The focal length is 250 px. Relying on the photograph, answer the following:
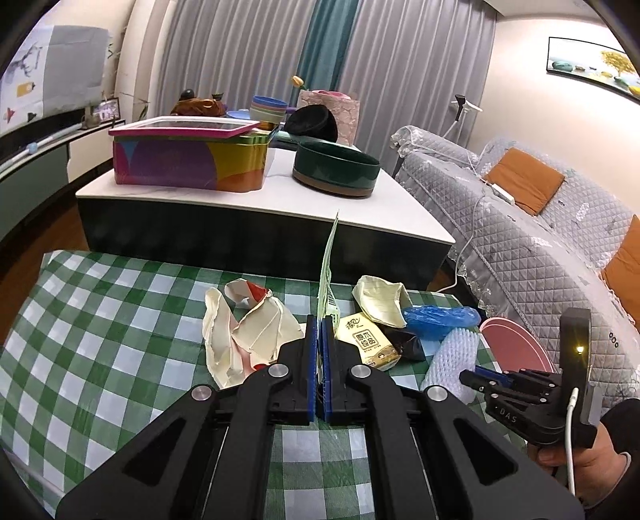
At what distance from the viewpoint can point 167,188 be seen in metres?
0.273

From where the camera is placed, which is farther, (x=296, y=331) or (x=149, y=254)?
(x=149, y=254)

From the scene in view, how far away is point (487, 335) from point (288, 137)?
704 millimetres

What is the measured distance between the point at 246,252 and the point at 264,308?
112mm

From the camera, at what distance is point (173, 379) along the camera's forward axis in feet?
0.602

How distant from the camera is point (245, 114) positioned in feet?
2.240

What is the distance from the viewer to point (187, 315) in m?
0.246

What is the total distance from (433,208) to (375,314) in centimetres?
110.0

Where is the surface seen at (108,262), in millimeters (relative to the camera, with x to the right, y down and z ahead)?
(-314, 2, 264)

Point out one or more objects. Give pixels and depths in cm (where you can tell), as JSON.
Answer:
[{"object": "round dark green box", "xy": [336, 170], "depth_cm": 33.6}, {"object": "multicoloured tin", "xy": [188, 160], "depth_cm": 25.9}, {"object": "white-topped counter", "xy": [280, 180], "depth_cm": 36.7}, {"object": "green-and-white checked tablecloth", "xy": [104, 320]}]

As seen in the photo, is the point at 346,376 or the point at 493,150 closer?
the point at 346,376

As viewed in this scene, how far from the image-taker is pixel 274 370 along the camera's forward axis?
7.9 cm

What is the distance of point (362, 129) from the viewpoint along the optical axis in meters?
1.885

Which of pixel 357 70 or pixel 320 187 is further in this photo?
pixel 357 70

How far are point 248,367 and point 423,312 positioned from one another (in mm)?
197

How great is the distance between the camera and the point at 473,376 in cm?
20.4

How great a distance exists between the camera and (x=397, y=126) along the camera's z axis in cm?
187.6

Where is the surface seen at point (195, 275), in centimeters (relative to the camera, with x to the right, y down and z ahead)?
(-16.6, 1.9, 29.7)
